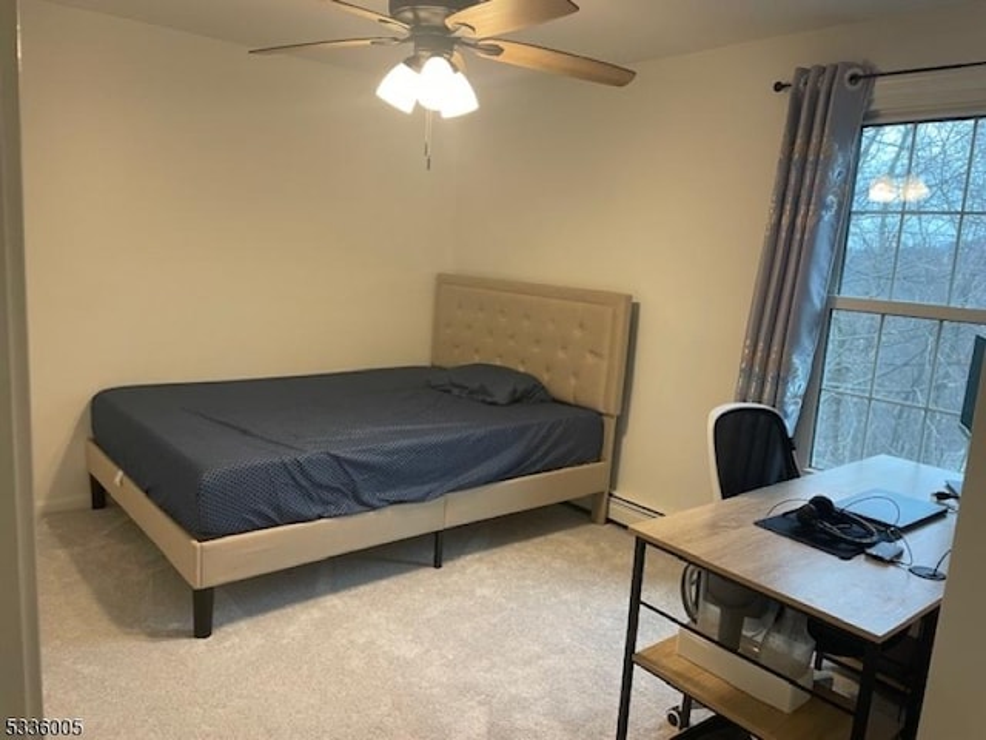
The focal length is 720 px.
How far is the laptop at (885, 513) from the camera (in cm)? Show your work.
Edges: (842, 499), (934, 519)
Real size ≈ 29.0 cm
Apparent size = √((934 - 842)² + (519 - 499)²) = 94 px
Distance = focal length × real size / apparent size = 720 × 29.0 / 94 = 222.1 cm
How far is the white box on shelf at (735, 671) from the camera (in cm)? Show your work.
Edges: (677, 640), (801, 705)
Real size ≈ 36.1 cm
Apparent size = √((801 - 677)² + (705 - 640)²) = 140 px
Distance = focal length × real size / apparent size = 720 × 36.1 / 140 = 185.7 cm
